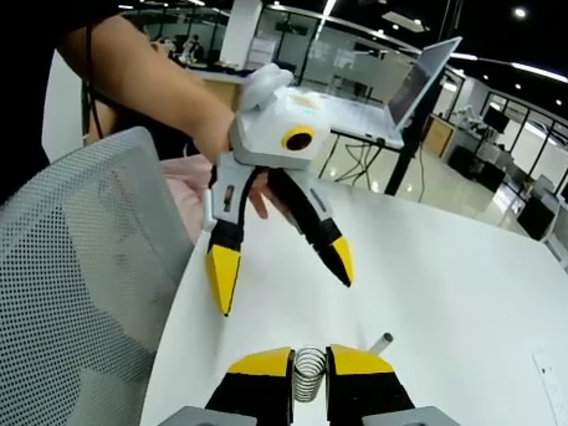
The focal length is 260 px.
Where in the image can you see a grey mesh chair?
(44, 301)

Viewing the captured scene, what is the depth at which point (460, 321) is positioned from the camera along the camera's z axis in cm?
31.5

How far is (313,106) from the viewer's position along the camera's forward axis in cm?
20.8

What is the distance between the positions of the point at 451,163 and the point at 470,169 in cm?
39.3

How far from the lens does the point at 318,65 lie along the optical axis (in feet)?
15.857

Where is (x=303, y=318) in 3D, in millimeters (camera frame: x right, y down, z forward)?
(22, 121, 284)

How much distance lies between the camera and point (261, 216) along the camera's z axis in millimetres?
320

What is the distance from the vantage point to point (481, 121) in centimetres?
375.3

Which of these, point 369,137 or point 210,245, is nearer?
point 210,245

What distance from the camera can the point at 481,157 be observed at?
3.888 m

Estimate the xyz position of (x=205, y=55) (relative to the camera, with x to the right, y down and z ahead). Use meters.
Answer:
(-1.692, -3.367, 4.703)

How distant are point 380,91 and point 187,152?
16.750ft

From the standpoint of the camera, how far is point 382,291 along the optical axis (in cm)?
34.4

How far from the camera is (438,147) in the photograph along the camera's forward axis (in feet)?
14.209

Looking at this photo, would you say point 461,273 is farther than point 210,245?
Yes

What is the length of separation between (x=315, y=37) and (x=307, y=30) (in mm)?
237

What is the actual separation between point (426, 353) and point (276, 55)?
228.34 inches

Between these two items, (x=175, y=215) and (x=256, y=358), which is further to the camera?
(x=175, y=215)
